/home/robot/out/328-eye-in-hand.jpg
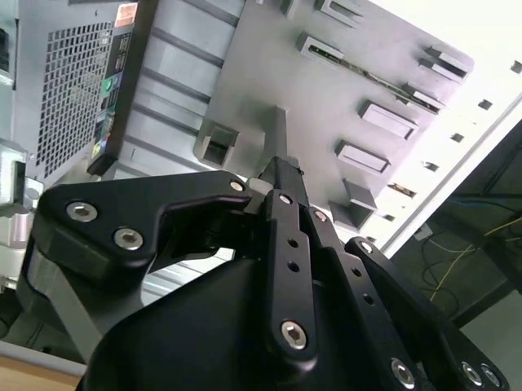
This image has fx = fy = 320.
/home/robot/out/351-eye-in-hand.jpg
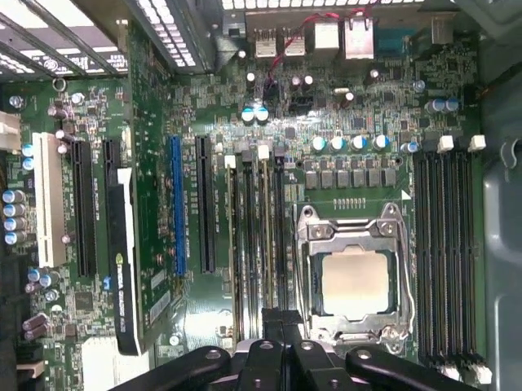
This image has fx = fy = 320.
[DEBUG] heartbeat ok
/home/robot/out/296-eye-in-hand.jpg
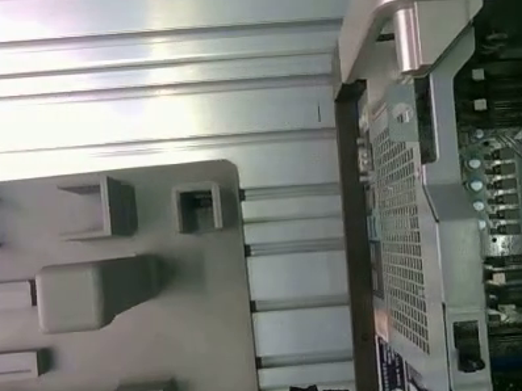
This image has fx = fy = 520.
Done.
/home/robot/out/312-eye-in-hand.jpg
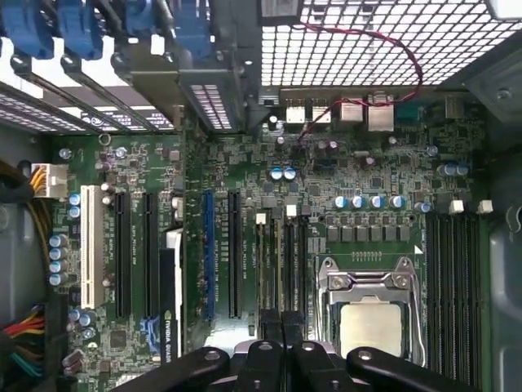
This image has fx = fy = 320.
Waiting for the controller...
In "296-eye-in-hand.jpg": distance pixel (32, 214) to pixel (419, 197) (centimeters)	27
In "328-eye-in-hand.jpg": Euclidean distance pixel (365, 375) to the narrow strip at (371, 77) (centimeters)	29
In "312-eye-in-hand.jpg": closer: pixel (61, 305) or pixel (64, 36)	pixel (64, 36)
